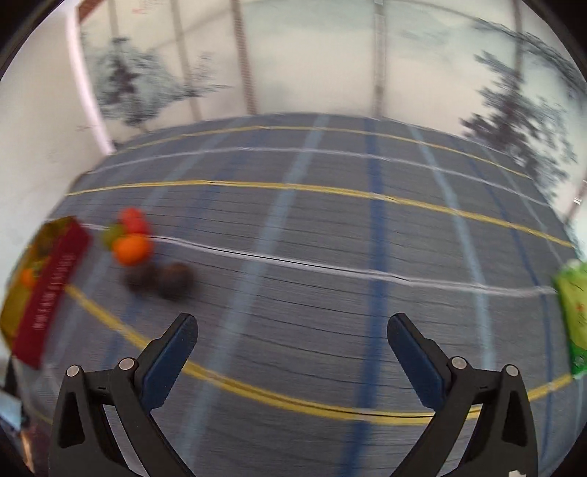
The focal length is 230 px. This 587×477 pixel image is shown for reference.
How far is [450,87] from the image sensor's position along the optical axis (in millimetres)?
465

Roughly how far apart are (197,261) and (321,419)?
0.569 feet

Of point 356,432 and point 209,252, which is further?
point 209,252

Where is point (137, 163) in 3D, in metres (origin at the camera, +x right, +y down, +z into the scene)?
(-0.371, -0.206, 0.420)

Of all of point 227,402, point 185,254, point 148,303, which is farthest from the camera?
point 185,254

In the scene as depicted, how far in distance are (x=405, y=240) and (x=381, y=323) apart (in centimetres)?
9.3

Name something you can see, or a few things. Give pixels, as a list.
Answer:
- green packet [576, 316]

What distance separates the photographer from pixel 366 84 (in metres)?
0.62

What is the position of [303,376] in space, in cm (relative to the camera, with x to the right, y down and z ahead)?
(0.8, 8.5, 13.4)

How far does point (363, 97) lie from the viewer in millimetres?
660

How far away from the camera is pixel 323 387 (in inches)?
5.02

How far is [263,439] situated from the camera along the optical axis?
10.5 centimetres

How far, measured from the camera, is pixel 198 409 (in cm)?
11.8

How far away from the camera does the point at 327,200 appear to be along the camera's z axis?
249 mm

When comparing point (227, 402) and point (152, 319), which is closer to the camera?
point (227, 402)

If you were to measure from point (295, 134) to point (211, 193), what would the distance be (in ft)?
0.70

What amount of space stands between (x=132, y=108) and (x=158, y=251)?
155.4 cm

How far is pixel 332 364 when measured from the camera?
0.450 feet
